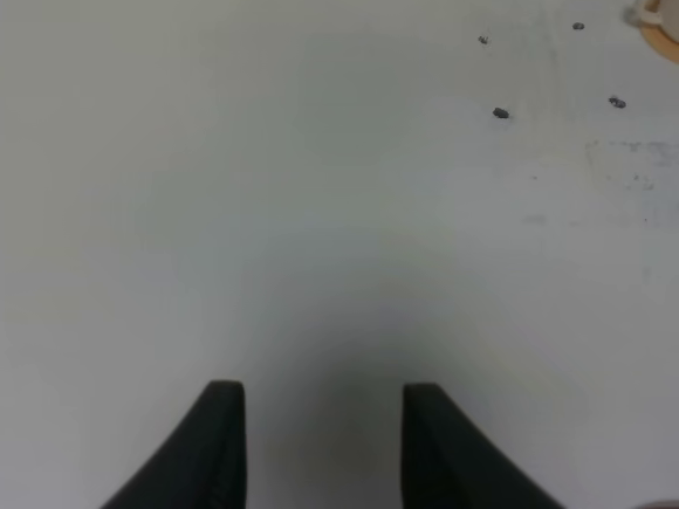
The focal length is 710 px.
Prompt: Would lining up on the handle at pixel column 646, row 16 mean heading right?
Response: yep

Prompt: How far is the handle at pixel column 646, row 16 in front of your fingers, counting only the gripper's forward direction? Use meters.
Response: About 0.36 m, forward only.

